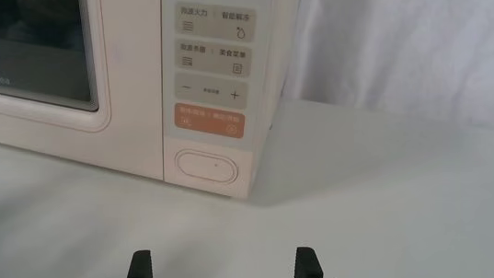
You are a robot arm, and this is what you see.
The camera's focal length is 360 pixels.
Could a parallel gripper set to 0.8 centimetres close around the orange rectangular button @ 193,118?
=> nope
